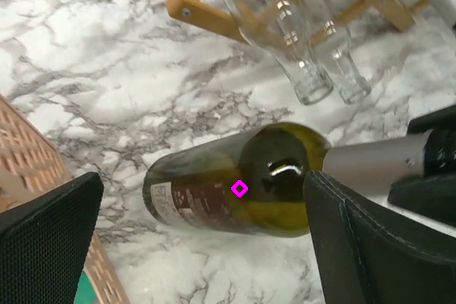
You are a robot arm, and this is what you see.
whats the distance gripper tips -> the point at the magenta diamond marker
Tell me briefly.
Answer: Around 75mm, I'd say.
